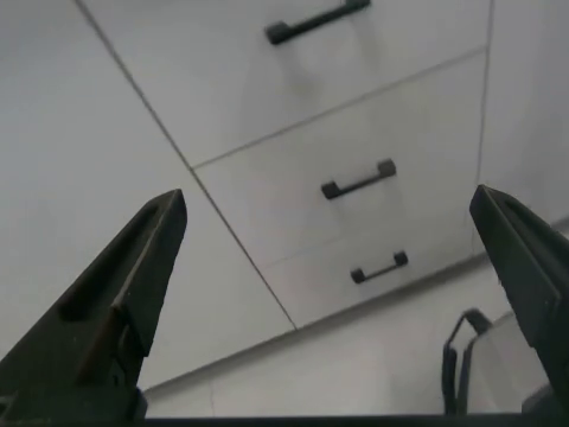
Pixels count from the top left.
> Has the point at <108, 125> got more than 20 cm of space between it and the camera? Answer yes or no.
Yes.
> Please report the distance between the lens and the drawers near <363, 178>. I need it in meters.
0.547 m.
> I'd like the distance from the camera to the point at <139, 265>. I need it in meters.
0.093 m.
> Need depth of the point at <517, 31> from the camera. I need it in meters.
0.456 m.
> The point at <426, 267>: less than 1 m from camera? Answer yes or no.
Yes.
